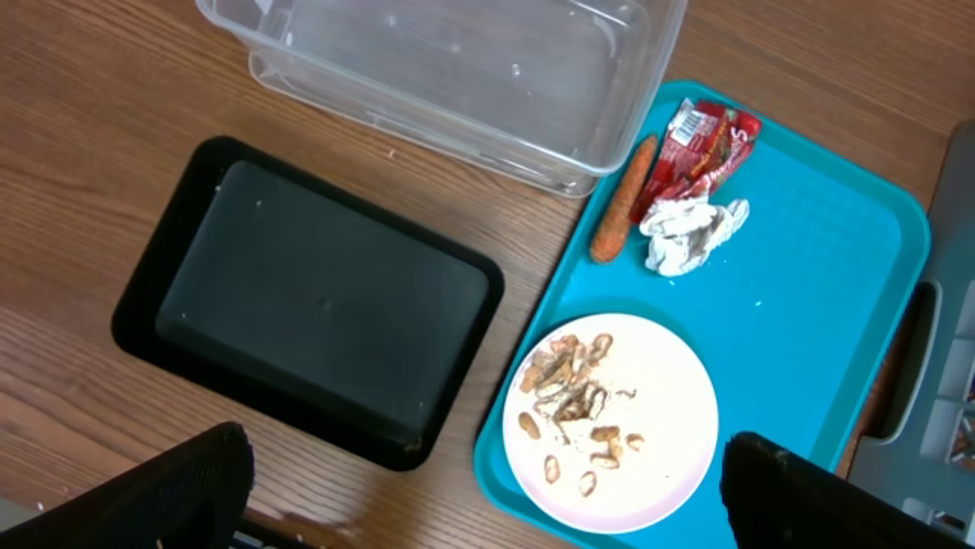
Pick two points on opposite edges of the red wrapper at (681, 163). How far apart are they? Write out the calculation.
True size ≈ 5.9 cm
Edges: (659, 154), (722, 181)
Apparent size = √((722 − 659)² + (181 − 154)²) = 69 px
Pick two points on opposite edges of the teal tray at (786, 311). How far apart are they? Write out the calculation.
True size ≈ 30.4 cm
Edges: (553, 277), (856, 416)
Apparent size = √((856 − 553)² + (416 − 277)²) = 333 px
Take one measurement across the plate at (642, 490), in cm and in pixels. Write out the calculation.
True size ≈ 18.4 cm
Edges: (503, 423), (716, 423)
Apparent size = 716 − 503 = 213 px
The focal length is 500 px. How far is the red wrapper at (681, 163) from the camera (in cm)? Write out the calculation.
Depth = focal length × true size / apparent size = 500 × 5.9 / 69 = 42.8 cm
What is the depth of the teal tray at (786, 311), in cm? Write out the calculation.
Depth = focal length × true size / apparent size = 500 × 30.4 / 333 = 45.6 cm
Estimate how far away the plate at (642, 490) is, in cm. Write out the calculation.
Depth = focal length × true size / apparent size = 500 × 18.4 / 213 = 43.2 cm
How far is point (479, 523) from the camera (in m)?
0.431
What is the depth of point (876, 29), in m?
0.470
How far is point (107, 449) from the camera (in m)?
0.409
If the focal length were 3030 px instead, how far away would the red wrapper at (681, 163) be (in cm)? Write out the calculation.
Depth = focal length × true size / apparent size = 3030 × 5.9 / 69 = 259.1 cm
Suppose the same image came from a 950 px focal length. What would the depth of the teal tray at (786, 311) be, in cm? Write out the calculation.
Depth = focal length × true size / apparent size = 950 × 30.4 / 333 = 86.7 cm
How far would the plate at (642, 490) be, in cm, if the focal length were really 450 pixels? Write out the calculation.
Depth = focal length × true size / apparent size = 450 × 18.4 / 213 = 38.9 cm
